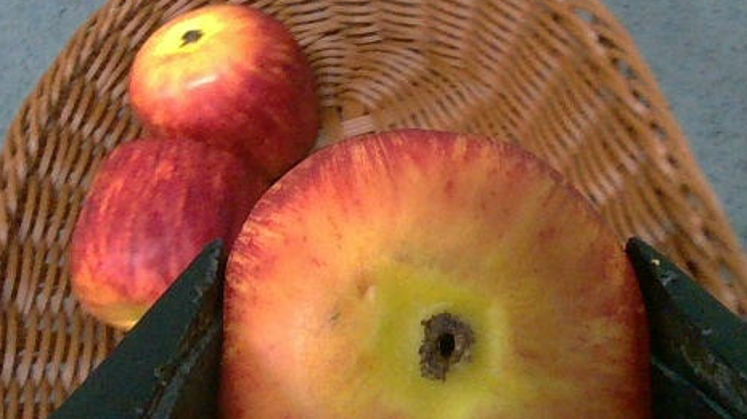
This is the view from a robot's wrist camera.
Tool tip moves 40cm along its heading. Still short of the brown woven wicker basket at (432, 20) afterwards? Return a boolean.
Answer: False
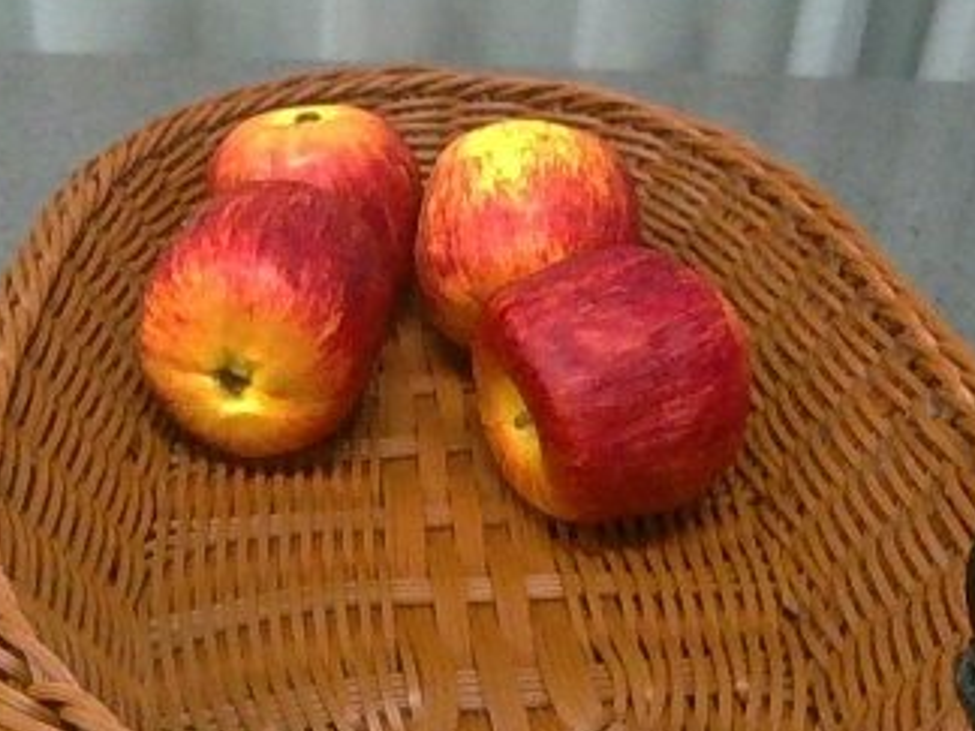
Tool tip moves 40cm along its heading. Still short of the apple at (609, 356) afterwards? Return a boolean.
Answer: False
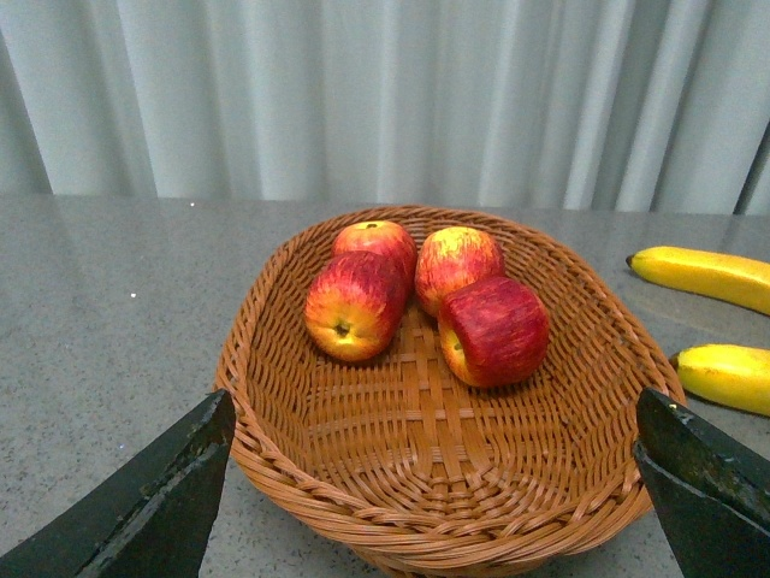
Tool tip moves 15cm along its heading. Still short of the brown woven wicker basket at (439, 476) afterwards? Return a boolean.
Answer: False
